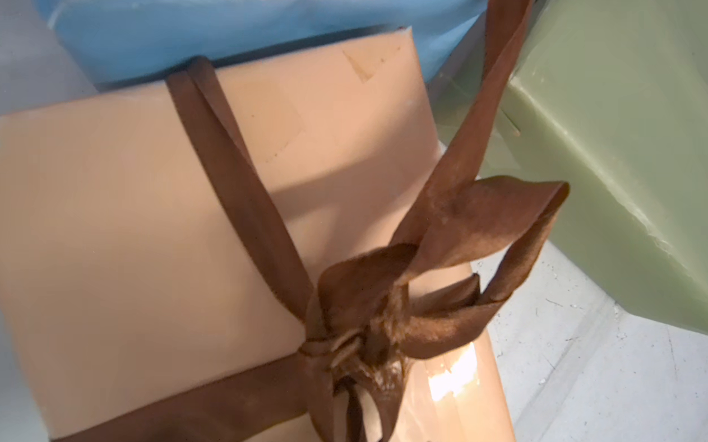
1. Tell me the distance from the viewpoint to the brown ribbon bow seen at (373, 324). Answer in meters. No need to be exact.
0.09
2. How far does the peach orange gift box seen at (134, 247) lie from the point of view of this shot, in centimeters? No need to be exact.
10
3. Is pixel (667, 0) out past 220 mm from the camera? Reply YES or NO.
NO
